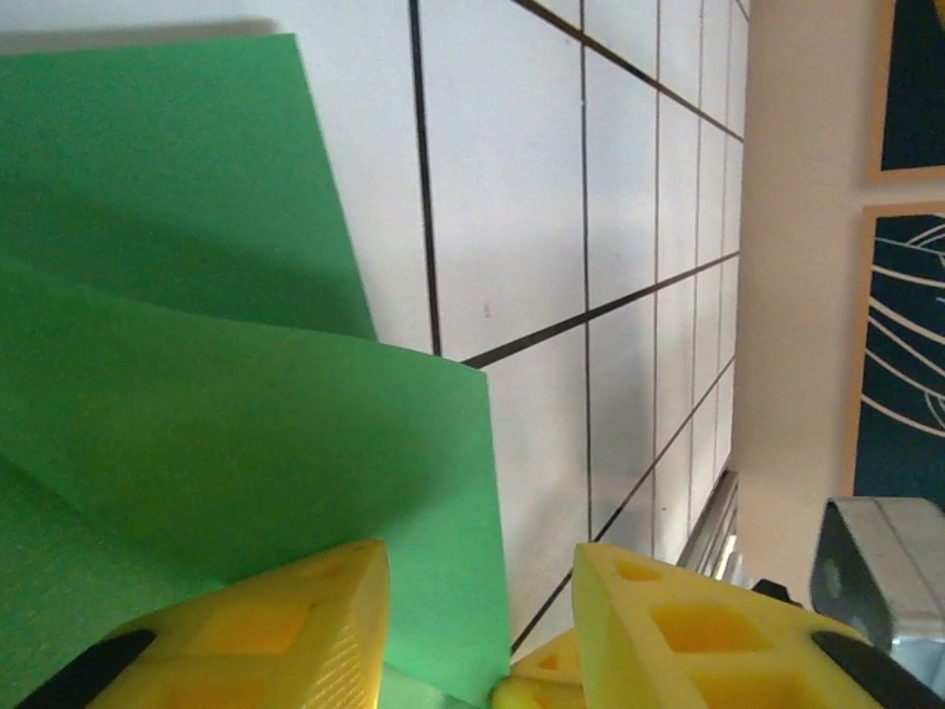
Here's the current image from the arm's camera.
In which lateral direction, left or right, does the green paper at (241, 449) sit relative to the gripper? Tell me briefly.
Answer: Aligning the TCP with the green paper at (241, 449) requires a shift to the left.
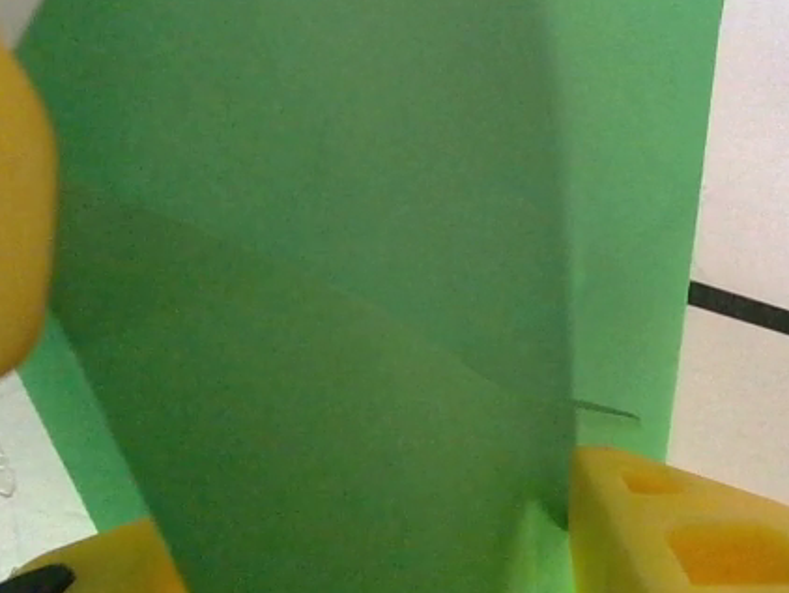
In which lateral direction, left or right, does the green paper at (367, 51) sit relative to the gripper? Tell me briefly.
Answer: Aligning the TCP with the green paper at (367, 51) requires a shift to the left.
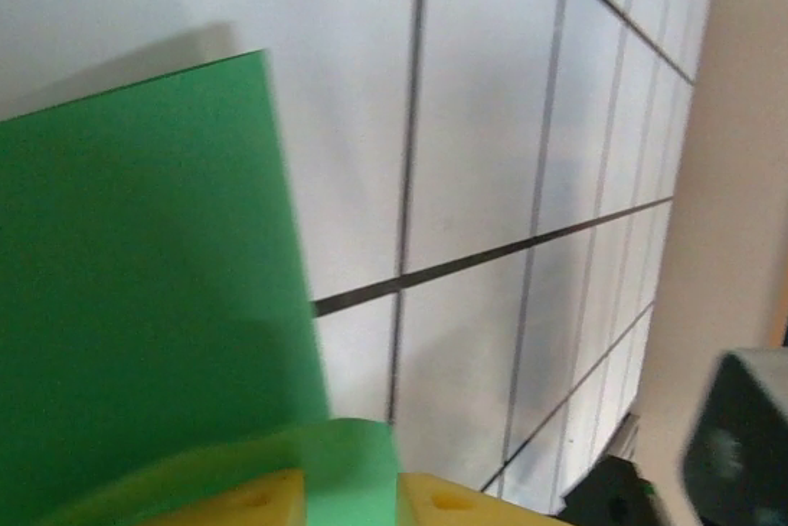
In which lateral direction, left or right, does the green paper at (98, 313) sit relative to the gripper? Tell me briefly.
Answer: Aligning the TCP with the green paper at (98, 313) requires a shift to the left.
